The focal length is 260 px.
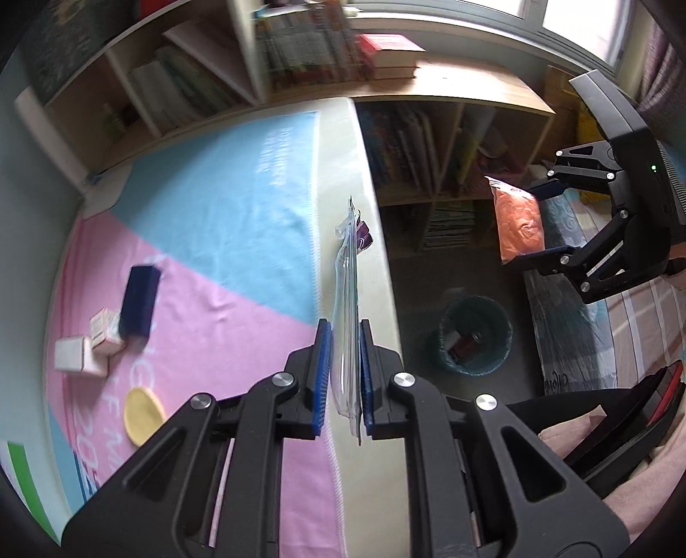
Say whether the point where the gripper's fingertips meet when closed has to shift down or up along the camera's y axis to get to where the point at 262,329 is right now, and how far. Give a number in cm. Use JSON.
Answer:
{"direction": "down", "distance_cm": 2.5}

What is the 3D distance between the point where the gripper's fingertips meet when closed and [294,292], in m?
0.14

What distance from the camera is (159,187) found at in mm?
355

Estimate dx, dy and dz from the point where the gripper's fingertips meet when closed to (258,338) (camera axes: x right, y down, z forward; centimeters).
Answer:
(-8.3, 3.3, 11.2)

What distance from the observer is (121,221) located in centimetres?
33.5

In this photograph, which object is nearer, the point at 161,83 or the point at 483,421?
the point at 483,421

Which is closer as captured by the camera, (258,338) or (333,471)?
(333,471)

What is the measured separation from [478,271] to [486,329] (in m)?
0.34

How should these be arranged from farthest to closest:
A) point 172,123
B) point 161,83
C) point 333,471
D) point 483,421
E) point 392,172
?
point 392,172, point 172,123, point 161,83, point 333,471, point 483,421

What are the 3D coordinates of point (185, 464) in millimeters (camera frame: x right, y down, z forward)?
(-36, 44, 39)

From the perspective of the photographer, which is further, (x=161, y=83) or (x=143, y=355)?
(x=161, y=83)

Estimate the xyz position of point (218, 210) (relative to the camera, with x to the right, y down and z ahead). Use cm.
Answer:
(-16.4, -7.6, 31.5)

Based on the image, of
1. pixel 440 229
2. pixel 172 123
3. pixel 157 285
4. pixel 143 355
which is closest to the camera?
pixel 143 355

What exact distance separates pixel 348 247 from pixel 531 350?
1.15m

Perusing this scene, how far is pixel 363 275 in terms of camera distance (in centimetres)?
26.6

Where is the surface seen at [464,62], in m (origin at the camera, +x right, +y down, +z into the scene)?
(0.346, -0.594, 0.531)

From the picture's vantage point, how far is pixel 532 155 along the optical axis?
22.81 inches

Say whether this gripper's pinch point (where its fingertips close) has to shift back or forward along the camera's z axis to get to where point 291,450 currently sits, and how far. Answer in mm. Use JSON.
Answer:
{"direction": "forward", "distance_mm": 65}

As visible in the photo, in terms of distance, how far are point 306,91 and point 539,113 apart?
565 mm

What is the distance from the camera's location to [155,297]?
268mm

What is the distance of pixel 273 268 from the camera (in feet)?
0.90

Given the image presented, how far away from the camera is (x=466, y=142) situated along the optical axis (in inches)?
22.92

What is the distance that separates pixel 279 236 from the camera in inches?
11.43

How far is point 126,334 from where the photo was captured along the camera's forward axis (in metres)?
0.23

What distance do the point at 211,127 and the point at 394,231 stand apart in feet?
2.81

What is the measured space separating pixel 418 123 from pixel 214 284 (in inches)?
21.12

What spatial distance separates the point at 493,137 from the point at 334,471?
0.96m
